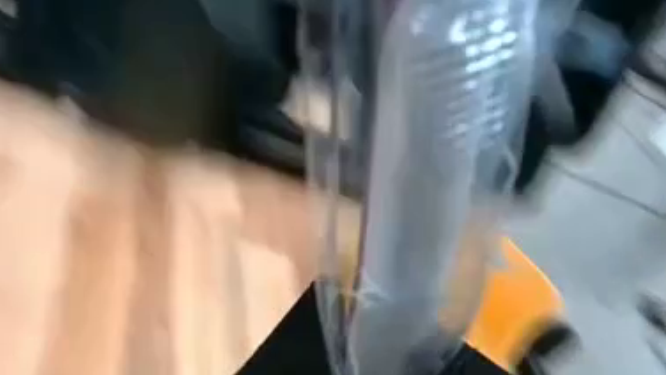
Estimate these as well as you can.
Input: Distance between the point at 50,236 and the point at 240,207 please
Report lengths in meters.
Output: Measured point to point, the point at 50,236 and the point at 240,207 are 0.16 meters apart.
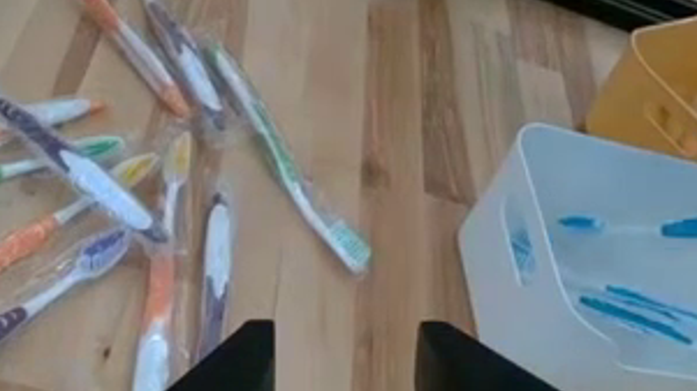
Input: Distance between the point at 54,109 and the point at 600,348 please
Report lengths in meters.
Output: Measured point to point, the point at 54,109 and the point at 600,348 are 0.30 meters apart.
